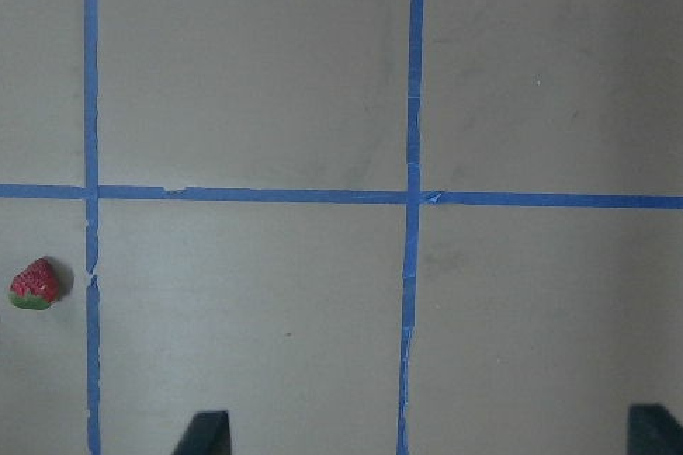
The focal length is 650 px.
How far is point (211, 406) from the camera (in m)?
0.509
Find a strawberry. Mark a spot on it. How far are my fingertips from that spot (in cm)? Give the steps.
Where the fingertips would meet: pixel (425, 424), depth ≈ 16.0 cm
Strawberry: pixel (34, 285), depth ≈ 47.2 cm
Forward = object depth − fingertip depth = 47.2 − 16.0 = 31.2 cm
Right of the fingertips ≈ -25.9 cm
Down from the fingertips ≈ 1.2 cm
Total distance = √(forward² + right² + down²) = √(31.2² + (-25.9)² + 1.2²) = 40.6 cm
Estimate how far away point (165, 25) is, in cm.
48.5
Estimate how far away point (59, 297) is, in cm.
49.8
